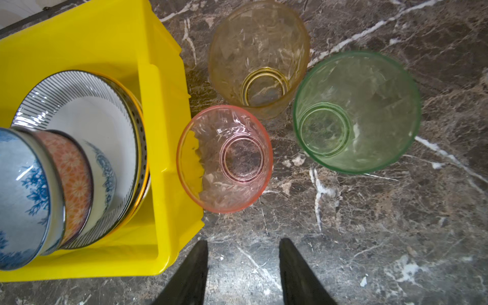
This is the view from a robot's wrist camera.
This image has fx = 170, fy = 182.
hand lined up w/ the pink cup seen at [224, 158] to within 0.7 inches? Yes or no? No.
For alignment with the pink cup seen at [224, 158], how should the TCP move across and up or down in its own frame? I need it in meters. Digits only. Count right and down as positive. (-0.024, 0.027)
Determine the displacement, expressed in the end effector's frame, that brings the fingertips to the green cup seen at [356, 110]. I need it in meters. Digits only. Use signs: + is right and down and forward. (0.128, -0.039, 0.125)
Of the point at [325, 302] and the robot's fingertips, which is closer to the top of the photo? The robot's fingertips.
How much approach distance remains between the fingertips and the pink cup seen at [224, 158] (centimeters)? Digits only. 14.3
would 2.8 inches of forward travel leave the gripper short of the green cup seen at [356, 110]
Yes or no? Yes.
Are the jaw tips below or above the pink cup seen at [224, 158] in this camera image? Below.
